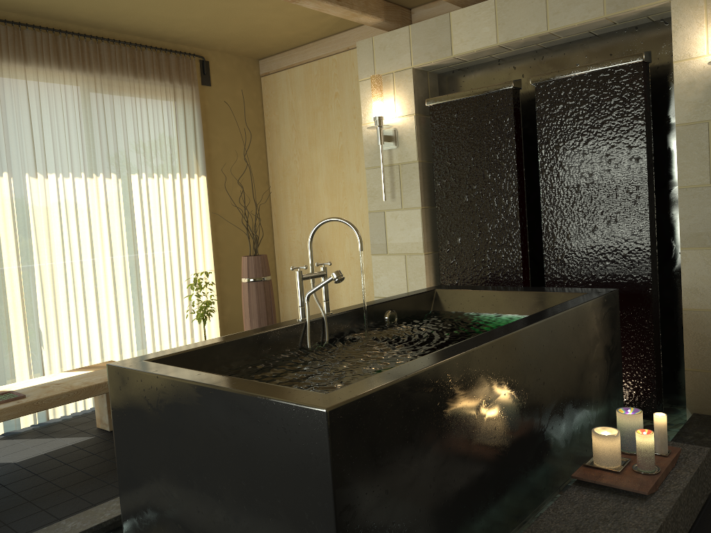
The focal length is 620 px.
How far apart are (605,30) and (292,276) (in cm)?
315

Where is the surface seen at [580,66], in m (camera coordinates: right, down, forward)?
(1.23, -1.04, 3.35)

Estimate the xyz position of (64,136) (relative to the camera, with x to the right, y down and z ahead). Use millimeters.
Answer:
(-1949, -810, 4129)

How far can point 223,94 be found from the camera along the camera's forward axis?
17.0ft

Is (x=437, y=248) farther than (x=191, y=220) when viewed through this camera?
No

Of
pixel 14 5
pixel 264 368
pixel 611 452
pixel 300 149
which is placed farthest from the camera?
pixel 300 149

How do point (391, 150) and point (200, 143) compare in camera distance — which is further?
point (200, 143)

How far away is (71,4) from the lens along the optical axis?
3.86 metres

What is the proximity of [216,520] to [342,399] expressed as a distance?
0.63 m

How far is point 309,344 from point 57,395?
4.73 ft

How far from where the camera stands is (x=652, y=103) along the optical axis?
3410 millimetres

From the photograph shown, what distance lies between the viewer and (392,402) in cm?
166

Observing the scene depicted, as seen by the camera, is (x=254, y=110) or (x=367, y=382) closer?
(x=367, y=382)

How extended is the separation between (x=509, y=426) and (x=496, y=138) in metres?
2.06

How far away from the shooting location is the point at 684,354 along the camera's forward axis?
3.43 metres

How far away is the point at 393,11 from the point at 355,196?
140 centimetres

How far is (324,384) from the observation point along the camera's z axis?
2119 millimetres

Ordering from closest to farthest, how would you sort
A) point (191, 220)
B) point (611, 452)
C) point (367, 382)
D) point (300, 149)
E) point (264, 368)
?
point (367, 382), point (611, 452), point (264, 368), point (191, 220), point (300, 149)

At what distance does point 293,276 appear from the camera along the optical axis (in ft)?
17.9

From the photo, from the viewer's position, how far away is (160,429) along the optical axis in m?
1.97

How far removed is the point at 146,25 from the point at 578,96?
2970mm

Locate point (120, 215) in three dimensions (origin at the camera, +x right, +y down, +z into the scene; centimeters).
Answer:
(-169, -30, 443)

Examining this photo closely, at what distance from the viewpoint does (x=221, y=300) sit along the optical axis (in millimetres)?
5133
